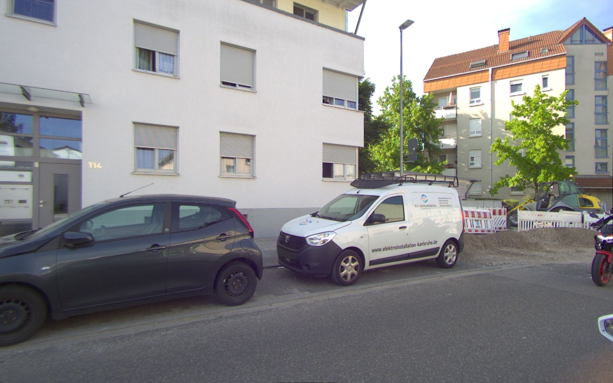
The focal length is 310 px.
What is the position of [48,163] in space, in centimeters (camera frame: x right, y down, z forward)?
(-679, -75, 821)

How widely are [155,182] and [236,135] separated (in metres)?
2.82

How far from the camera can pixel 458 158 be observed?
2950 cm

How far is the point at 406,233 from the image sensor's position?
20.2 ft

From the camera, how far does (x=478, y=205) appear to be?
13.3 meters

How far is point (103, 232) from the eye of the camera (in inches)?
140

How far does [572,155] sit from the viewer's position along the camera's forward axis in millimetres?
27212

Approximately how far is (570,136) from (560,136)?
166 inches

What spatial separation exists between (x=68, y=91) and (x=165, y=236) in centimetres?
662

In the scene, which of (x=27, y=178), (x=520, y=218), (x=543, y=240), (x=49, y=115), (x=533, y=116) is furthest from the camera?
(x=533, y=116)

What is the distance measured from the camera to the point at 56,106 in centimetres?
812

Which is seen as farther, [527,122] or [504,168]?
[504,168]

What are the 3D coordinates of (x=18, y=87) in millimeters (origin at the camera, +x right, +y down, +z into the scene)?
(-6879, -2407, 7435)

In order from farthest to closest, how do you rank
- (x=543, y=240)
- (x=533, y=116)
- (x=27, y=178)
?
(x=533, y=116) → (x=543, y=240) → (x=27, y=178)

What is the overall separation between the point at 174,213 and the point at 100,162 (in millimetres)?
5698

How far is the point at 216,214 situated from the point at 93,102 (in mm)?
6148

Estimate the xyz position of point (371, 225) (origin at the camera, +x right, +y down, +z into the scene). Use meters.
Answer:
(1.15, 0.56, 5.72)

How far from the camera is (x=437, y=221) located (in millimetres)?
6700

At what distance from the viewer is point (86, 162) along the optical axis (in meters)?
8.10

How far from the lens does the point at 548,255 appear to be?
8167 mm

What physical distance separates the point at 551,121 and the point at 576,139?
6727 millimetres

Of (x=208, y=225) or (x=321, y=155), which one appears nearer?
(x=208, y=225)

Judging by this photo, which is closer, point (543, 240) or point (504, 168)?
point (543, 240)
